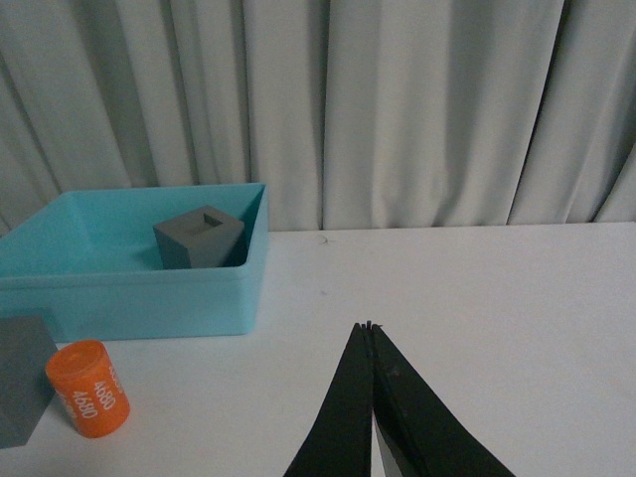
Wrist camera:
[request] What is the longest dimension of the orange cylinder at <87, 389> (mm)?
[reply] 92 mm end to end.
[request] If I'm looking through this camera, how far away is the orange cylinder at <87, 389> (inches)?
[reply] Depth: 13.2 in.
